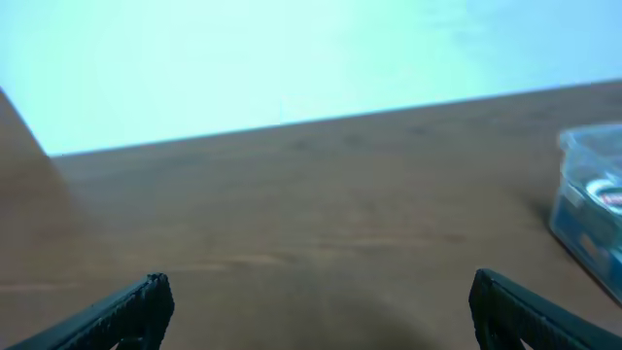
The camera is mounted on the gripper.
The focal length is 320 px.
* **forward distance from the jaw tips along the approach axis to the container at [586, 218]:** 14.5 centimeters.
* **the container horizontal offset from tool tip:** Right by 22.5 centimeters.
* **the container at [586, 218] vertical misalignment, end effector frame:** Down by 7.2 centimeters.
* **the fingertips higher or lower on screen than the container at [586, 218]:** Lower.
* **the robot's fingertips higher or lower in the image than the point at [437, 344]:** Higher.
